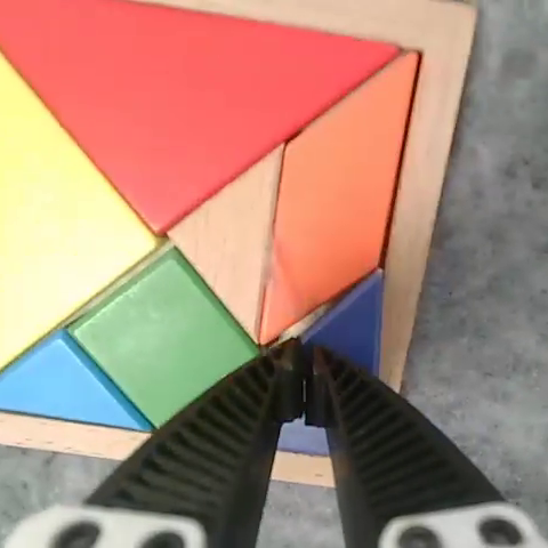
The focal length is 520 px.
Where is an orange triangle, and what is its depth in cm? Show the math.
Pixel: (339, 194)
Edge pixels: (278, 187), (392, 208)
Apparent size = √((392 − 278)² + (208 − 187)²) = 116 px
Physical size ≈ 2.8 cm
Depth = focal length × physical size ÷ apparent size = 520 × 2.8 ÷ 116 = 12.6 cm
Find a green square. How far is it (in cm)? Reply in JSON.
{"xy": [163, 336], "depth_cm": 13.3}
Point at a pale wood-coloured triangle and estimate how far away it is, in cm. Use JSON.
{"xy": [232, 244], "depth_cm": 12.8}
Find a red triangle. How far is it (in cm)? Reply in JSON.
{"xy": [186, 103], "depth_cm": 11.8}
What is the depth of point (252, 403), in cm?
10.3
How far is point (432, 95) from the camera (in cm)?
11.7
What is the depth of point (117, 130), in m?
0.120
